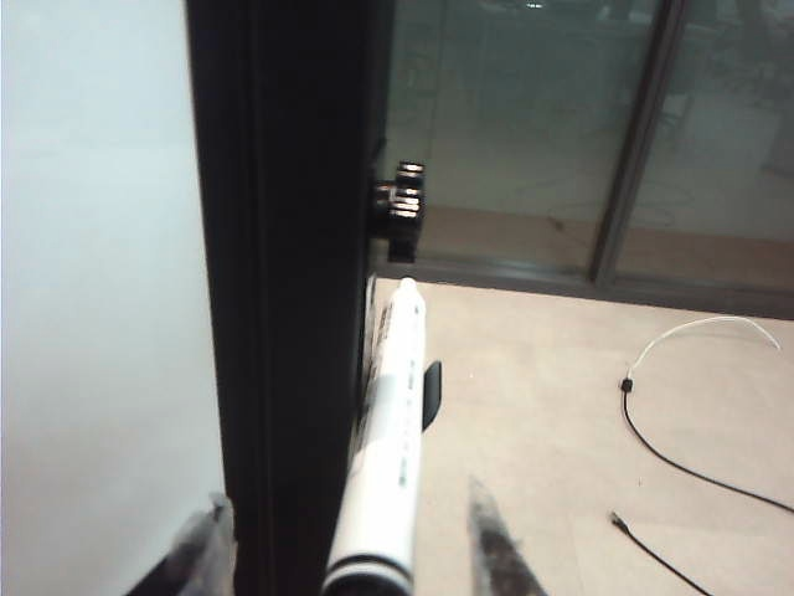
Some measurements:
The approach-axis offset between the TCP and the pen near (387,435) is three centimetres.
